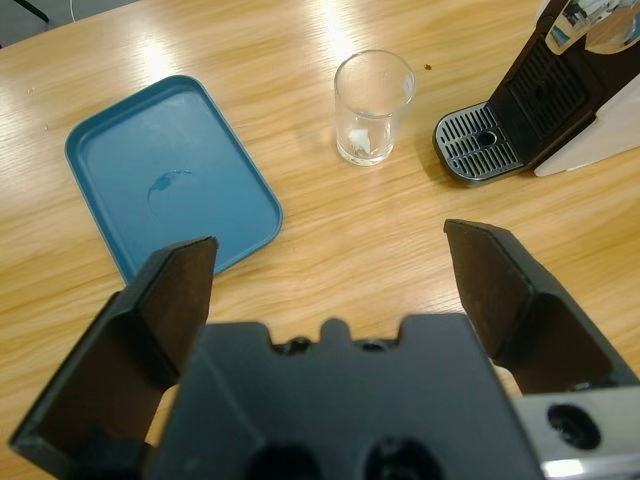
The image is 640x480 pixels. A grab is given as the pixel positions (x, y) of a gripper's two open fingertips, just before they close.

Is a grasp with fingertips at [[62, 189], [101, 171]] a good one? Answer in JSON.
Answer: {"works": true}

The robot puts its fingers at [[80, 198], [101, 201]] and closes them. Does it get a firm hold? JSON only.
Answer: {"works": false, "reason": "slips"}

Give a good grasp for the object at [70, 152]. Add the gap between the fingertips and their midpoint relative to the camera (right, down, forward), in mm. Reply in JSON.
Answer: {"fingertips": [[205, 123], [232, 106]], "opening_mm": 38, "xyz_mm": [-125, -167, 344]}

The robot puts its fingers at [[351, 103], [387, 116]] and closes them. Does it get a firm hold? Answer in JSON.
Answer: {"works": false, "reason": "too_narrow"}

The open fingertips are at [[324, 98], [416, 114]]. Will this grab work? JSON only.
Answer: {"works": true}

